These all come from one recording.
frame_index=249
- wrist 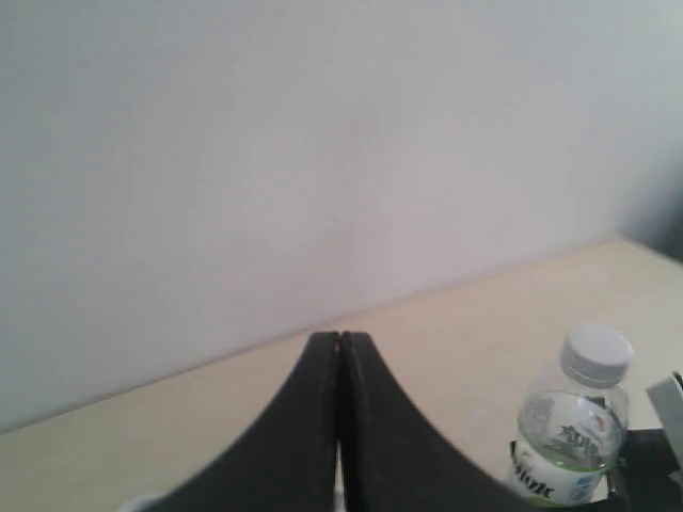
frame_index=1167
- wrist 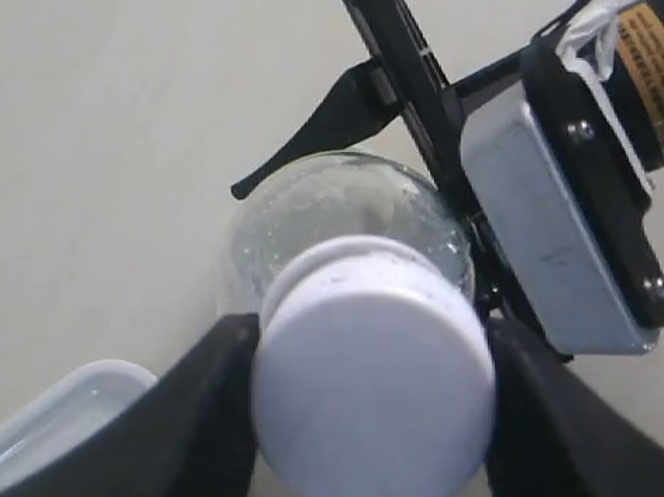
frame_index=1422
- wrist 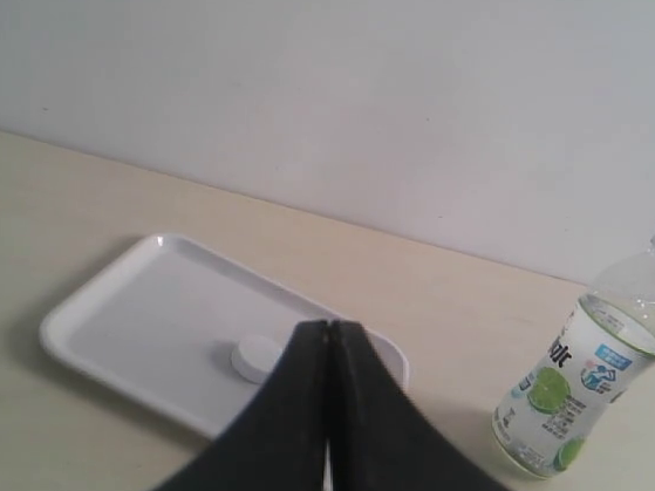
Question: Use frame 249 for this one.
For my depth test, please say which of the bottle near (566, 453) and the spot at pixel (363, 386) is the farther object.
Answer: The farther one is the bottle near (566, 453).

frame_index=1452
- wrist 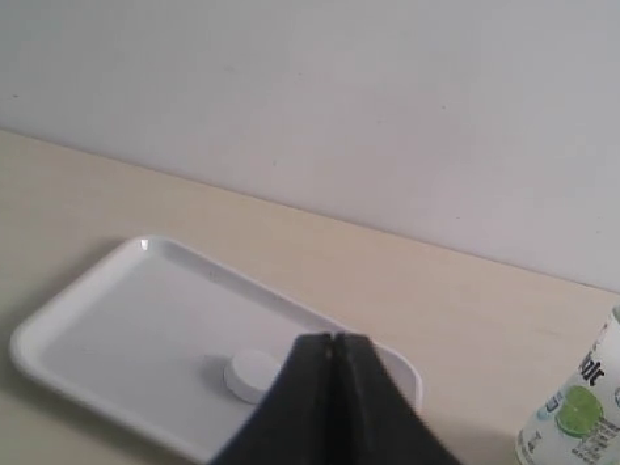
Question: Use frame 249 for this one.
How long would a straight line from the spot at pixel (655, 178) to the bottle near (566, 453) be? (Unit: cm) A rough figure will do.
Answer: They're about 74 cm apart.

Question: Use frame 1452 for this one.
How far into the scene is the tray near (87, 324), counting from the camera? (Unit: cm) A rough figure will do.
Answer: Its depth is about 43 cm.

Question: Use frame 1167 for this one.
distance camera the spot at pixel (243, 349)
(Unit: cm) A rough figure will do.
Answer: Estimated at 11 cm.

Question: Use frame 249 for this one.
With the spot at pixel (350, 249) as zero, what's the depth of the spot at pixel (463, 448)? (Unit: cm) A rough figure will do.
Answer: About -12 cm.

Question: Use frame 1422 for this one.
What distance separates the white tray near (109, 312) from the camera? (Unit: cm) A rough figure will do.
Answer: That's 43 cm.

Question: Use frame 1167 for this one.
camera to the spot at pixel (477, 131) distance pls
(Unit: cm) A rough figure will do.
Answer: 18 cm from the camera.

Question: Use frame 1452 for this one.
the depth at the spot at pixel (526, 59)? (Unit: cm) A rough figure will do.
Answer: Its depth is about 67 cm.

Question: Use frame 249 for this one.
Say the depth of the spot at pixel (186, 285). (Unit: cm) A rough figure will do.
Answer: Maybe 57 cm.

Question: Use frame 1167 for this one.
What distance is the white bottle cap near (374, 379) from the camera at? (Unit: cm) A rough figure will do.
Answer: It's 10 cm away.

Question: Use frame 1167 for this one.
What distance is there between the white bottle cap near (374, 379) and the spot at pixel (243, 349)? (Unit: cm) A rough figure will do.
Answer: Best guess: 2 cm.

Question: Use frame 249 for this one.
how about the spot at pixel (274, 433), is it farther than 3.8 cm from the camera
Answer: Yes

